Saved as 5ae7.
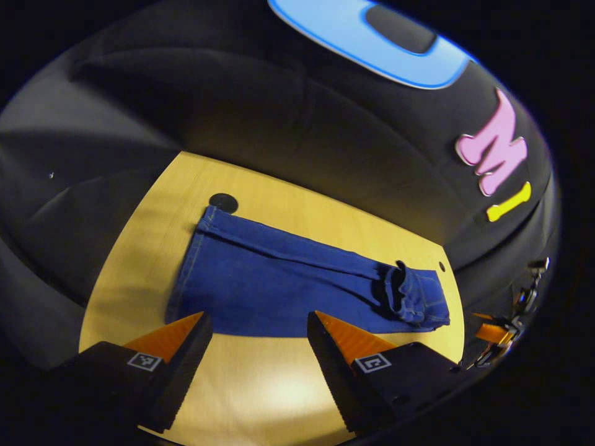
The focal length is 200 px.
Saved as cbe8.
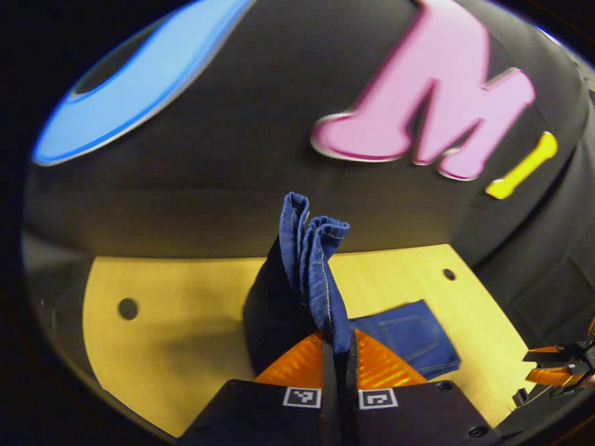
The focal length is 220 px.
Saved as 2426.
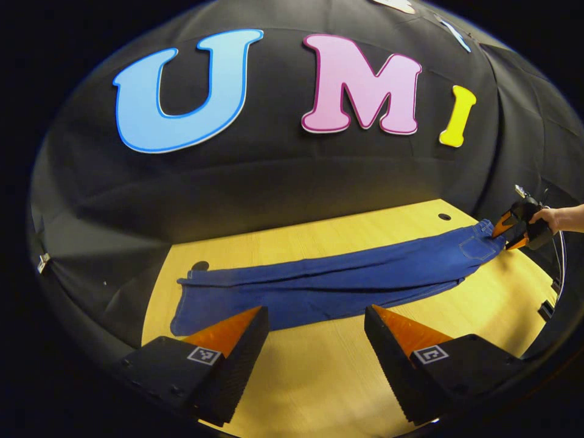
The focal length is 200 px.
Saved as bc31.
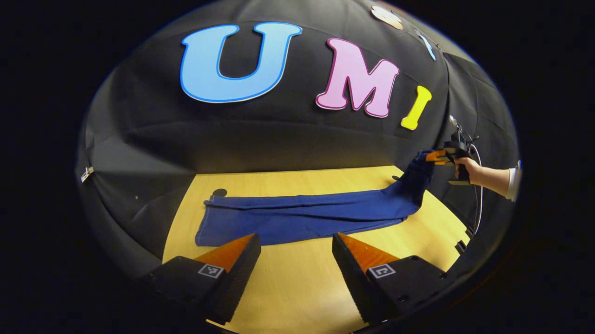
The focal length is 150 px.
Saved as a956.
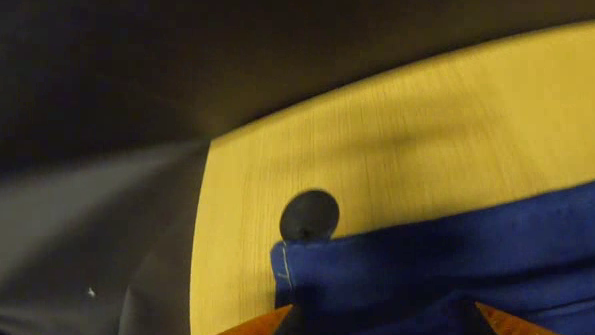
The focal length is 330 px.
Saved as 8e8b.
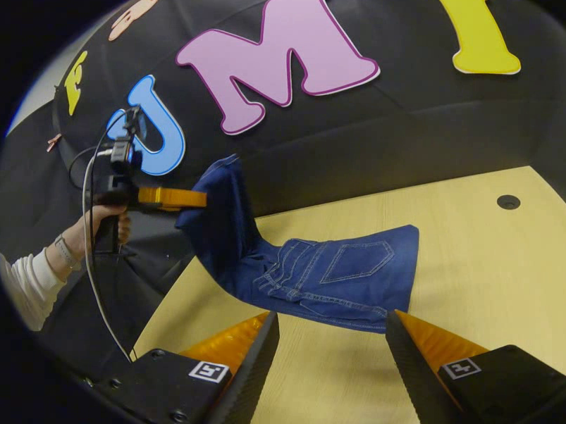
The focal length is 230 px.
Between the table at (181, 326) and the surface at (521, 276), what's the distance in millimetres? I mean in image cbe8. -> Close to 1331 mm.
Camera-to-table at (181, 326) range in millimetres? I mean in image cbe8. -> Somewhere near 328 mm.
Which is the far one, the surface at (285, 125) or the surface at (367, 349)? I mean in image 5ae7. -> The surface at (285, 125).
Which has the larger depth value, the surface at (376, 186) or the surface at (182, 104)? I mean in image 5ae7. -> The surface at (376, 186) is the more distant one.
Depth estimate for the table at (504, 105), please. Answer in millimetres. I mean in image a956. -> Roughly 235 mm from the viewpoint.
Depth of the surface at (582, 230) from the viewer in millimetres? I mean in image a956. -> Somewhere near 148 mm.
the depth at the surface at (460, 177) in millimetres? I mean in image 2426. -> 639 mm from the camera.
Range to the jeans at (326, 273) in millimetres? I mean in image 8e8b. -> Roughly 399 mm.
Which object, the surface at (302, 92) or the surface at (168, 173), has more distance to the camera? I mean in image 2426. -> The surface at (168, 173), by depth.
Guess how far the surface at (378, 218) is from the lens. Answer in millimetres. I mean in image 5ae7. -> Around 593 mm.
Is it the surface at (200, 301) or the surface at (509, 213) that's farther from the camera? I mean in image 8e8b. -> The farther one is the surface at (200, 301).
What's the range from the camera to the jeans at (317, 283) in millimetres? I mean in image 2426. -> 397 mm.
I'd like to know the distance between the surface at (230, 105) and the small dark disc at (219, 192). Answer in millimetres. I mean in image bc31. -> Roughly 343 mm.
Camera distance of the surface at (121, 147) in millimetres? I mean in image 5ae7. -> 243 mm from the camera.
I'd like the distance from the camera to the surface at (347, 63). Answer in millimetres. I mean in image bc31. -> 351 mm or so.
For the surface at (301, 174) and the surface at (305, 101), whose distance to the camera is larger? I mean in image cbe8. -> The surface at (301, 174).
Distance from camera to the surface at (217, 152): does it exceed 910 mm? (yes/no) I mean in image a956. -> No
